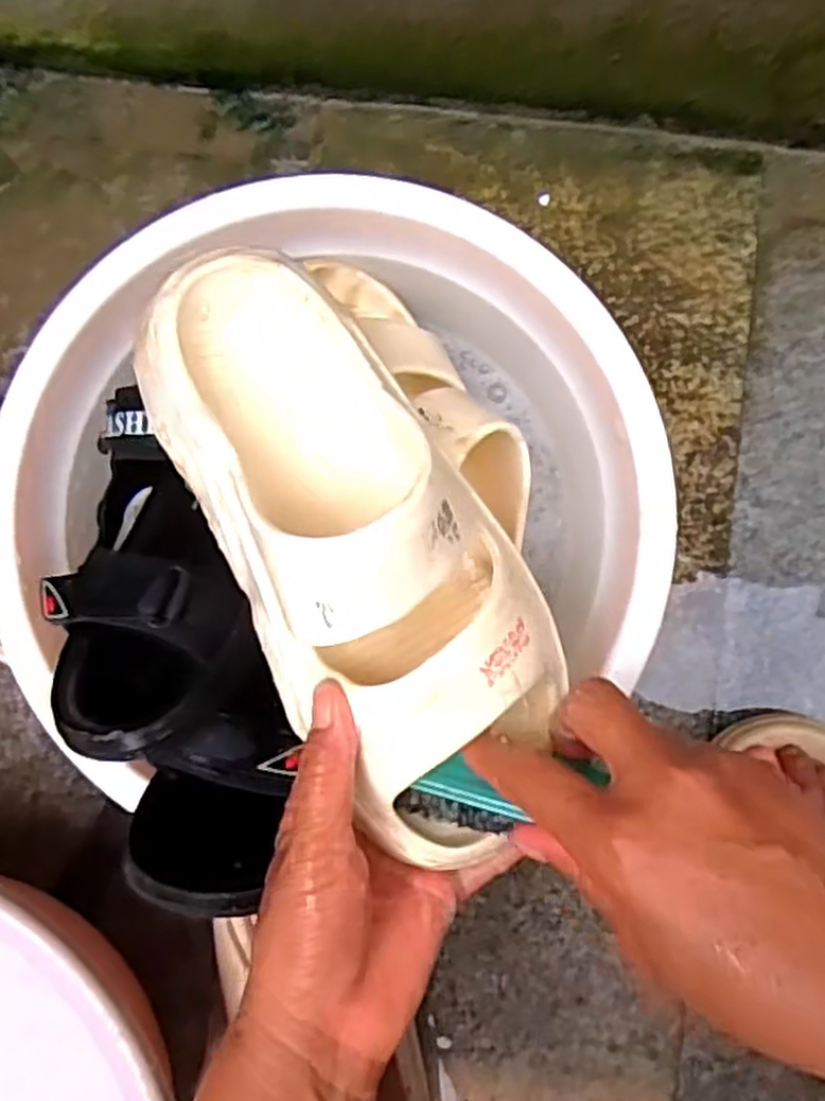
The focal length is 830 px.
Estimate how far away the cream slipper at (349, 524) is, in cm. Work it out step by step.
Edge pixels: (218, 250), (495, 852)
Real span across the line of sight: about 26.9 cm
Span in the image = sqrt((495 - 218)^2 + (852 - 250)^2) = 663 px
Depth = focal length * real span / span in the image = 830 * 26.9 / 663 = 33.7 cm
